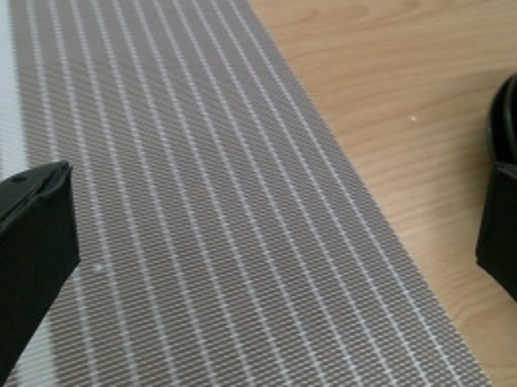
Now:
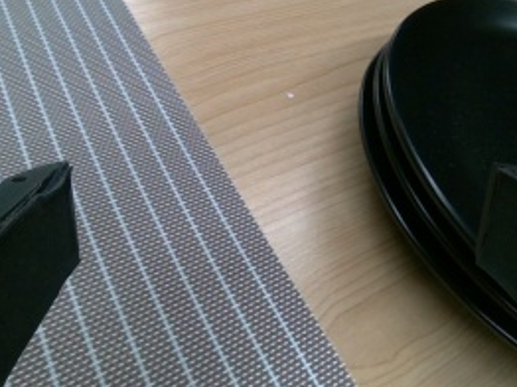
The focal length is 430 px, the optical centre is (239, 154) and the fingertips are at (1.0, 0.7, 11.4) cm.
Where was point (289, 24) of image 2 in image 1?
[407, 53]
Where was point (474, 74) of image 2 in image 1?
out of view
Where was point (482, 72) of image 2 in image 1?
out of view
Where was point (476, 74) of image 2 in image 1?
out of view
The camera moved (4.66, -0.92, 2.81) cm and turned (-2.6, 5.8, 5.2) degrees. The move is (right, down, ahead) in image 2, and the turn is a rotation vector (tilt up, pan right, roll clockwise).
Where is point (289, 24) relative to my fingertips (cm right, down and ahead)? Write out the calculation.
In image 1: (407, 53)
Lens distortion: small
With the camera's turn undone = (407, 53) rotated by (2.6, -5.8, -5.2) degrees = (350, 23)
Disparity in x = 350 − 289 = 61 px
Pixels from centre = 350 − 239 = 111 px
Depth = (focal length × move right − pixels from centre × move ahead) / disparity = (430 × 4.66 − 111 × 2.81) / 61 = (2003.8 − 311.91) / 61 = 1691.89 / 61 = 27.7 cm
Right of the camera = (x − centre x) × depth / focal length = (289 − 239) × 27.7 / 430 = 3.2 cm
Down from the camera = (y − centre y) × depth / focal length = (24 − 154) × 27.7 / 430 = -8.4 cm
Offset = (right, down, depth) − fingertips = (3.2, -8.4, 27.7) − (1.0, 0.7, 11.4) = (2.2, -9.1, 16.3) cm
Between the fingers? no
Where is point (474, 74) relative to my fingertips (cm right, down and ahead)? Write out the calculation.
In image 1: out of view, so can't triangulate
Depth ≈ 22.2 cm
Right of the camera ≈ 12.3 cm
Down from the camera ≈ -4.2 cm
Offset = (right, down, depth) − fingertips = (12.3, -4.2, 22.2) − (1.0, 0.7, 11.4) = (11.3, -4.9, 10.8) cm
Between the fingers? no
